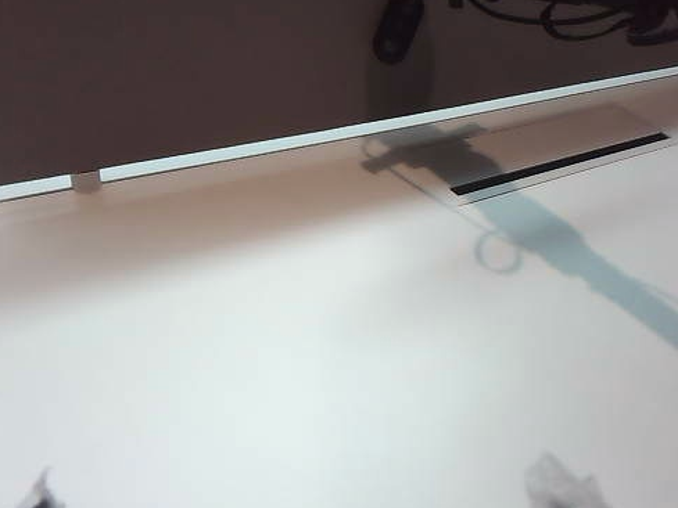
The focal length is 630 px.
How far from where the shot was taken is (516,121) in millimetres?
789

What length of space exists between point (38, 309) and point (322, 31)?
33.9 centimetres

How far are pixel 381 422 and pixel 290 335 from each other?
0.095 meters

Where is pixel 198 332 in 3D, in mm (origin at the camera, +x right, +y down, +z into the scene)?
(-98, 55, 443)

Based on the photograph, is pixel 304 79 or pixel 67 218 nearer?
pixel 67 218

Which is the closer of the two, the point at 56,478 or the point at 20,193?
the point at 56,478

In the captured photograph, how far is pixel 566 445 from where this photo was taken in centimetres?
40.4

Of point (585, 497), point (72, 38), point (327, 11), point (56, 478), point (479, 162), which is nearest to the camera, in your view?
point (56, 478)

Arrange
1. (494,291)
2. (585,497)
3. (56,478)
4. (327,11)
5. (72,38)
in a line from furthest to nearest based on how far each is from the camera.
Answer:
(327,11)
(494,291)
(72,38)
(585,497)
(56,478)

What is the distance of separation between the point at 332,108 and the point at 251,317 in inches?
10.78

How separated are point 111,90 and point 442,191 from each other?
0.317 metres

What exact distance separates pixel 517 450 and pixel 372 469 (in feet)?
0.318

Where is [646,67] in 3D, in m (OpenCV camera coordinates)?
(0.456, -0.277, 0.932)

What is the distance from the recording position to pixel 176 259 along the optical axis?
0.500m

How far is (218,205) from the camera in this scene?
0.564 metres

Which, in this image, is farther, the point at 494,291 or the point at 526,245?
the point at 526,245

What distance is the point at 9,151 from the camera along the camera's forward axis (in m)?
0.493

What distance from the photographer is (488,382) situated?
17.25 inches

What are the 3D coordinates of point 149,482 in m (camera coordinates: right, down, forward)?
(-0.105, 0.127, 0.350)

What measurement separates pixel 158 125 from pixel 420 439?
0.345 metres

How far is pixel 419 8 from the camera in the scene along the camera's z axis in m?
0.627

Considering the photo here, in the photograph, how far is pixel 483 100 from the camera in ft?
2.510

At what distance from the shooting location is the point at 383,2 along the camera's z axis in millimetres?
598
